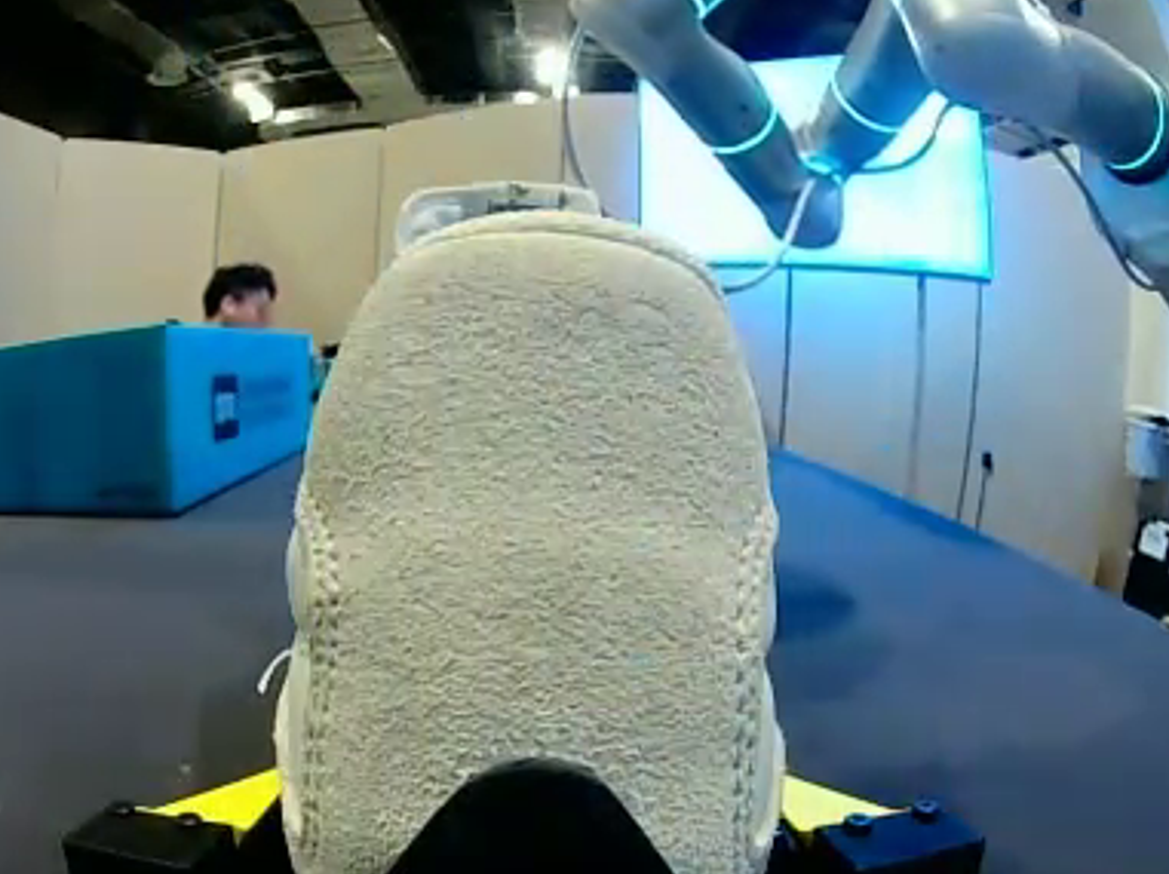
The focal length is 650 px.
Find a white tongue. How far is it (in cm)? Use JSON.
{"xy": [529, 550], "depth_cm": 8.2}
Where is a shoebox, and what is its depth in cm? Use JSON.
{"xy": [127, 421], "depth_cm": 40.6}
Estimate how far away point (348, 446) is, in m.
0.085
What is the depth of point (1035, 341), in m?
1.879
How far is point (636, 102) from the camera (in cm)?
192.1
